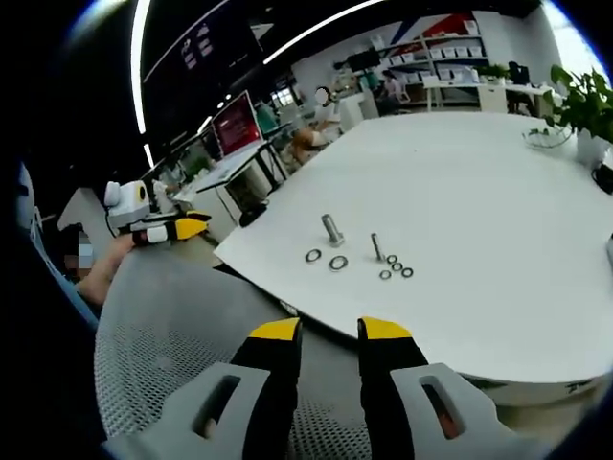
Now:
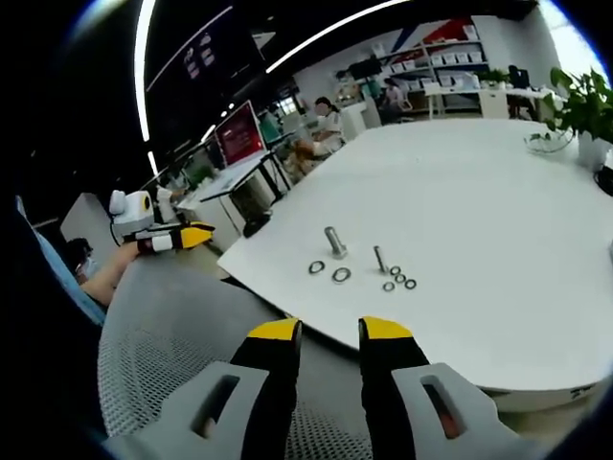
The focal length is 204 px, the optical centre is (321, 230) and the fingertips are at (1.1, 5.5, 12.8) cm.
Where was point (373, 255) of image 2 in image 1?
[370, 243]
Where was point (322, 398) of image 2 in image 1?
[320, 390]
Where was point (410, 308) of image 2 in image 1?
[407, 297]
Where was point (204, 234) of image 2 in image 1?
[199, 225]
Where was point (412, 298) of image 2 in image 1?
[409, 286]
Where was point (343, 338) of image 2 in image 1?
[339, 326]
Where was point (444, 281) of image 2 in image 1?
[440, 270]
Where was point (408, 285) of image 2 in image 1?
[405, 274]
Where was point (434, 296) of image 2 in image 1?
[430, 286]
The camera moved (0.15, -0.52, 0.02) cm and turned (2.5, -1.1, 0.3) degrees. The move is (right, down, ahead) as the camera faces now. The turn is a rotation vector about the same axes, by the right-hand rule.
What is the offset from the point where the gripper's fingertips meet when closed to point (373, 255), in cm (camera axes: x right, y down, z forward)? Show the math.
Match in image 1: (370, 243)
Lens distortion: small
With the camera's turn undone = (370, 243) rotated by (-2.5, 1.1, -0.3) degrees = (374, 252)
Shift in y = 252 − 255 = -3 px, too small to triangulate
Depth by eye ≈ 37.3 cm
Right of the camera ≈ 9.8 cm
Down from the camera ≈ 4.7 cm
From the fingertips = (right, down, depth) − fingertips = (9.8, 4.7, 37.3) − (1.1, 5.5, 12.8) = (8.7, -0.8, 24.5) cm
Between the fingers? no
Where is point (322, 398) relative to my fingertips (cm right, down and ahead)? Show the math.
Match in image 1: (320, 390)
Lens distortion: too large to triangulate
Depth by eye ≈ 19.1 cm
Right of the camera ≈ 0.1 cm
Down from the camera ≈ 21.1 cm
From the fingertips = (right, down, depth) − fingertips = (0.1, 21.1, 19.1) − (1.1, 5.5, 12.8) = (-1.0, 15.6, 6.3) cm
Between the fingers? no
